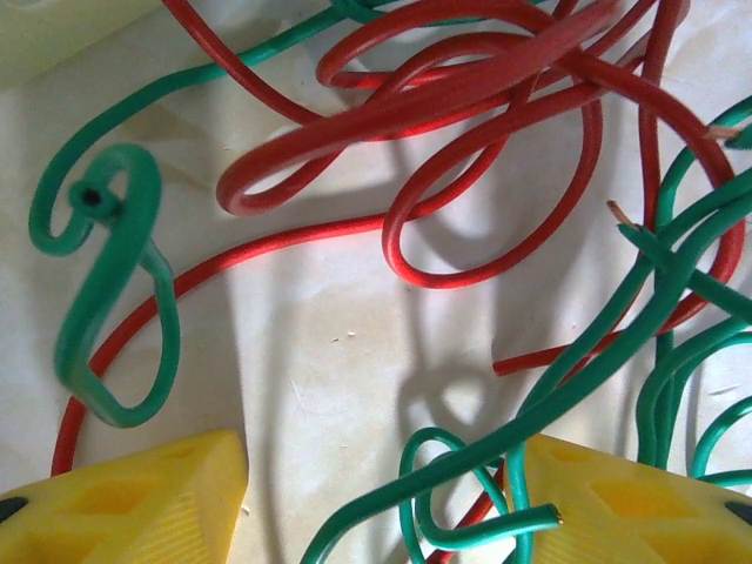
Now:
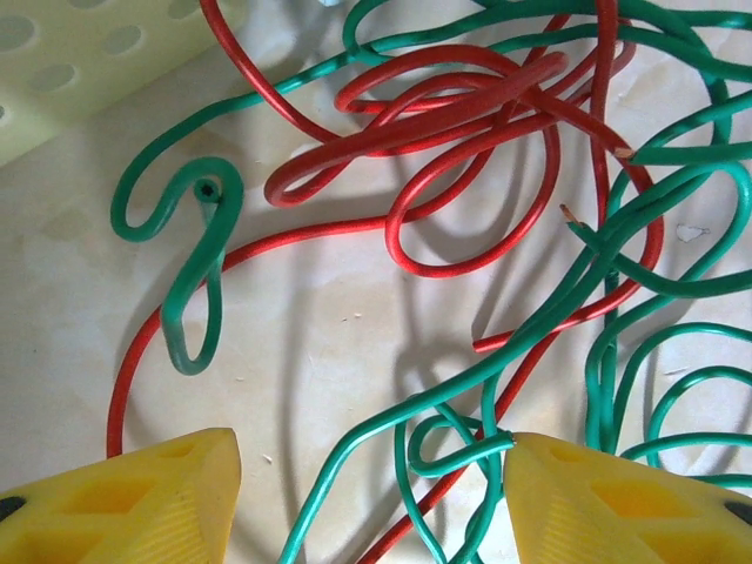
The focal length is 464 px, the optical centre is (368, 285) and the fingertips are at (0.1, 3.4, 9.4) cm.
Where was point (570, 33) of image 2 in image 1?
out of view
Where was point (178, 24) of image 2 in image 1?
out of view
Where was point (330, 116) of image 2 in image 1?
[314, 92]
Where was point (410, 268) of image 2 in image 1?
[413, 279]
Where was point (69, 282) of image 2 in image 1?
out of view
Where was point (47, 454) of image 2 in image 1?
out of view
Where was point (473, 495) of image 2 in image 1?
[492, 545]
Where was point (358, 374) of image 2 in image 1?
[353, 404]
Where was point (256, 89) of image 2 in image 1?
[215, 60]
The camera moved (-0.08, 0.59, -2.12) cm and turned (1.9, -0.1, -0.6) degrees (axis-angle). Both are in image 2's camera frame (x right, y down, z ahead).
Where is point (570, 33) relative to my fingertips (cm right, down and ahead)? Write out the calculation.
Match in image 1: out of view, so can't triangulate
Depth by eye ~ 12.1 cm
Right of the camera = (x - centre x) * depth / focal length = (570 - 368) * 12.1 / 464 = 5.3 cm
Down from the camera = (y - centre y) * depth / focal length = (33 - 285) * 12.1 / 464 = -6.6 cm
Offset = (right, down, depth) - fingertips = (5.3, -6.6, 12.1) - (0.1, 3.4, 9.4) = (5.2, -10.0, 2.7) cm
Between the fingers? no
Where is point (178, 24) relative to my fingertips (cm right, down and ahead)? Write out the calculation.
Match in image 1: out of view, so can't triangulate
Depth by eye ~ 9.5 cm
Right of the camera ~ -4.0 cm
Down from the camera ~ -5.5 cm
Offset = (right, down, depth) - fingertips = (-4.0, -5.5, 9.5) - (0.1, 3.4, 9.4) = (-4.1, -8.9, 0.1) cm
Between the fingers? no
